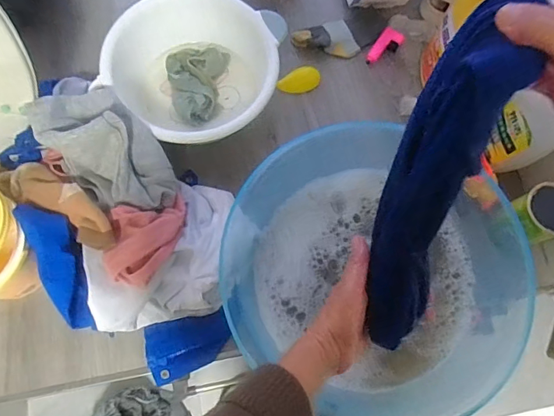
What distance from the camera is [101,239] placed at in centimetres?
55.1

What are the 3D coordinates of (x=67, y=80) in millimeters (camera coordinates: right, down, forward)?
(-321, -197, 692)

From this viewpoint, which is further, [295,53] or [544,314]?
[544,314]

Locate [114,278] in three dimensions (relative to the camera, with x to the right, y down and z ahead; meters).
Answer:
(-0.204, 0.088, 0.569)

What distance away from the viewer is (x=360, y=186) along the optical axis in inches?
25.37

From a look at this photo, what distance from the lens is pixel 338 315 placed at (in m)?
0.440

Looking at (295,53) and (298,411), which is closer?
(298,411)

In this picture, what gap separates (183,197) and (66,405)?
37.01 inches

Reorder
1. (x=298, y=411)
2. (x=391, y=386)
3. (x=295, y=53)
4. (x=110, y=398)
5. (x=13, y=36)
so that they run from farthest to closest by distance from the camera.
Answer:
1. (x=110, y=398)
2. (x=295, y=53)
3. (x=391, y=386)
4. (x=13, y=36)
5. (x=298, y=411)

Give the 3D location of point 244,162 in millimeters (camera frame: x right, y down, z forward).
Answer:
(-52, -74, 723)

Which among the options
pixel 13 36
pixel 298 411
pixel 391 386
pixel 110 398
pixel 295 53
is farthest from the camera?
pixel 110 398

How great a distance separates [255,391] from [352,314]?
0.126 metres

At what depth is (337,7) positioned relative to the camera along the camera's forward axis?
0.792 meters

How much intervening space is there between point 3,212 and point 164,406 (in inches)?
31.96

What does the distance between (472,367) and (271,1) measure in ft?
2.249

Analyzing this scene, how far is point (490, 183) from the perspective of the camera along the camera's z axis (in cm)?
58.6

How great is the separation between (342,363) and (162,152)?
355 mm

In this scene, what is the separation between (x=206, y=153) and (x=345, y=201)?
0.229 m

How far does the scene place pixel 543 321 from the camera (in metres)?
1.191

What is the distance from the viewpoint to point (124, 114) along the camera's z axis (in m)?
0.587

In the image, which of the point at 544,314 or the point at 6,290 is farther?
the point at 544,314

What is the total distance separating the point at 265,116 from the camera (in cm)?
72.8

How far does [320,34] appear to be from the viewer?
29.69 inches
